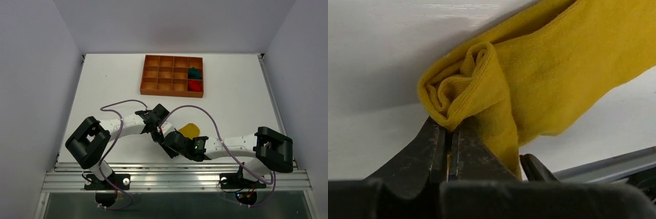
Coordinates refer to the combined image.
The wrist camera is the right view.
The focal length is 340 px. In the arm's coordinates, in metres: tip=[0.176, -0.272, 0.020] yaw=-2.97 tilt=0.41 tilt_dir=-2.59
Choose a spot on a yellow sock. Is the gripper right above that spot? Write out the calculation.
Yellow sock: pixel (594, 33)
Spot straight below the gripper: (442, 98)
Error right in the picture ≈ 0.074 m
Error up in the picture ≈ 0.022 m
Picture right, in the arm's axes = (cos(yaw), sin(yaw)) = (cos(-2.97), sin(-2.97)) = (-0.985, -0.171)
Picture up, in the arm's axes = (-sin(yaw), cos(yaw)) = (0.171, -0.985)
Move = error right × picture right + error up × picture up = 0.074 × (-0.985, -0.171) + 0.022 × (0.171, -0.985) = (-0.069, -0.034) m
New position = tip + move = (0.176, -0.272) + (-0.069, -0.034) = (0.107, -0.306) m
Distance to move = √((-0.069)² + (-0.034)²) = 0.077 m
Lined up (within 0.02 m)? 0.077 ≥ 0.02, so no
